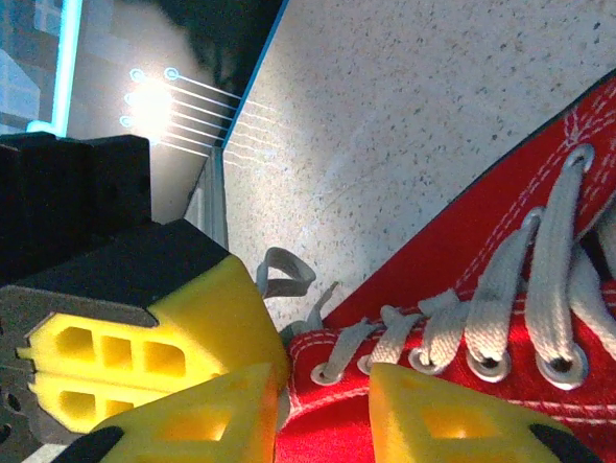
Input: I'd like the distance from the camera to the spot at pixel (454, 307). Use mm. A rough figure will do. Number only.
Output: 95
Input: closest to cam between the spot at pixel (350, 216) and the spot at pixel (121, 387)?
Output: spot at pixel (121, 387)
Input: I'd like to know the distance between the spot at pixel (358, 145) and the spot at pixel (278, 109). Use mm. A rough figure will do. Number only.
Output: 170
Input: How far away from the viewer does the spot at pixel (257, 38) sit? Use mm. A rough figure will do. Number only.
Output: 527
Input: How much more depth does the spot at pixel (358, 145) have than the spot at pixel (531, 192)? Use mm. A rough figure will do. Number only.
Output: 144
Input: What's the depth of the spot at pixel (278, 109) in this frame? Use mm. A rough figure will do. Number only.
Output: 392
